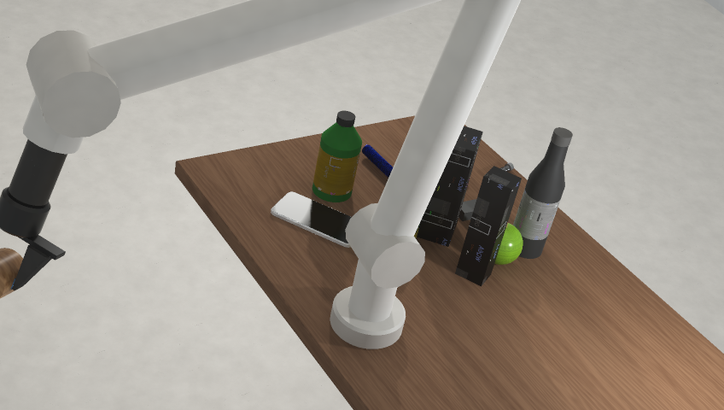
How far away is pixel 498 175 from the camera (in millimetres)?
1587

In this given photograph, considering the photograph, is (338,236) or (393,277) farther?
(338,236)

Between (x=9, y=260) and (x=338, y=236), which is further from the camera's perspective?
(x=338, y=236)

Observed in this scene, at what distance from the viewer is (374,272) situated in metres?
1.425

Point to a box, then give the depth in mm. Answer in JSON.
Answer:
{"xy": [487, 225], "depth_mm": 1614}

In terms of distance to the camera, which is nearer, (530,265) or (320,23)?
(320,23)

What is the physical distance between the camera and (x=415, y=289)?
5.380 feet

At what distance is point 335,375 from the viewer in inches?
58.10

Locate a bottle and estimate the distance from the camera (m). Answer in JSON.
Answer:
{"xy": [542, 196], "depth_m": 1.683}

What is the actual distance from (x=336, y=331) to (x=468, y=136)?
385 millimetres

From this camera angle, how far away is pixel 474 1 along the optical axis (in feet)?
4.144

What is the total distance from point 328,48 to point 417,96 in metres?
0.442

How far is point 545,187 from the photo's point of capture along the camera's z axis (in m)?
1.675

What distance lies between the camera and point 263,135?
3547 millimetres

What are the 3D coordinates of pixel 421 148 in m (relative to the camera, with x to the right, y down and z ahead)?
(0.076, -0.073, 1.357)

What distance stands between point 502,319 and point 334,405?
108.5cm

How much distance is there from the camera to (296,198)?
176.5cm

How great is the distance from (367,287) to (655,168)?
2582mm

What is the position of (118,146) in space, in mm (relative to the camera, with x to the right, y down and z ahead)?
(-773, -185, 3348)
